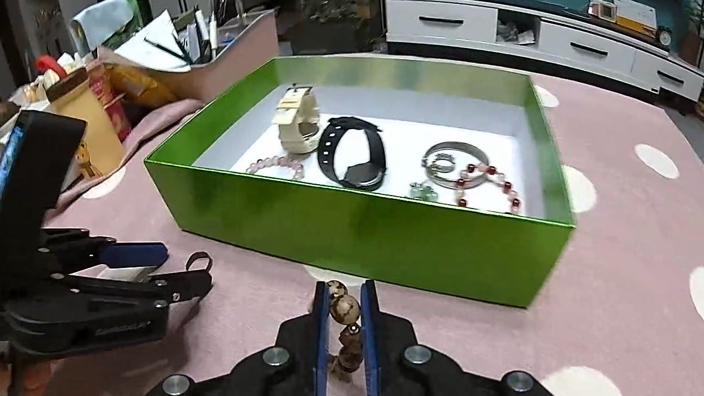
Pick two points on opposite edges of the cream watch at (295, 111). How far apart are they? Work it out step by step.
Actual span ≈ 6.3 cm
Endpoints: (295, 86), (295, 153)
Span in pixels = 153 − 86 = 67 px
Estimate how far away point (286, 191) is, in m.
0.176
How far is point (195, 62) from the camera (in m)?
0.431
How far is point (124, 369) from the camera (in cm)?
16.6
